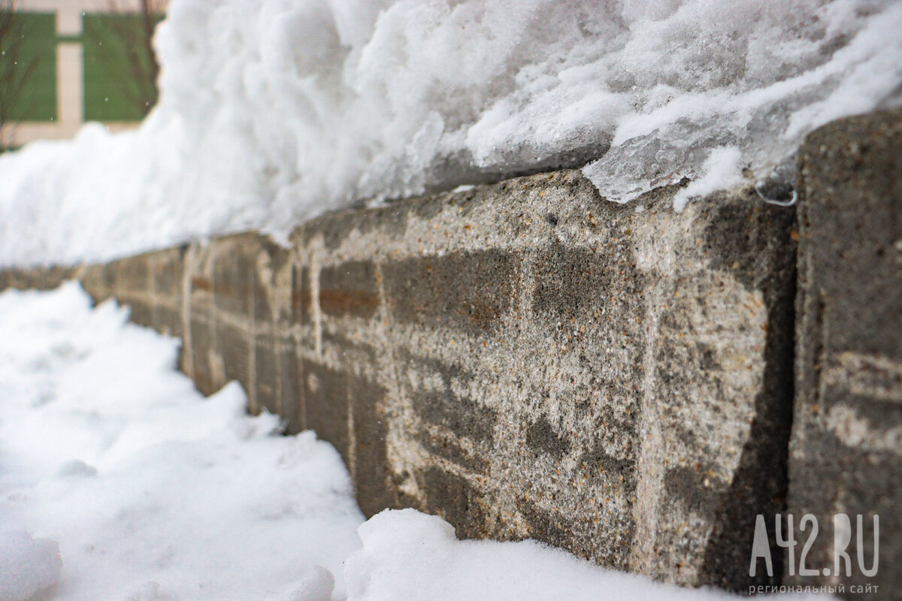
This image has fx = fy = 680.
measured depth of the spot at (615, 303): 22.0 inches.
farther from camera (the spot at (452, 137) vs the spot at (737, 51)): The spot at (452, 137).
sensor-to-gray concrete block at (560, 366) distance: 24.1 inches.
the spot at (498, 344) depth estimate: 26.8 inches.
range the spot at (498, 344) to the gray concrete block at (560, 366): 3.4 inches.
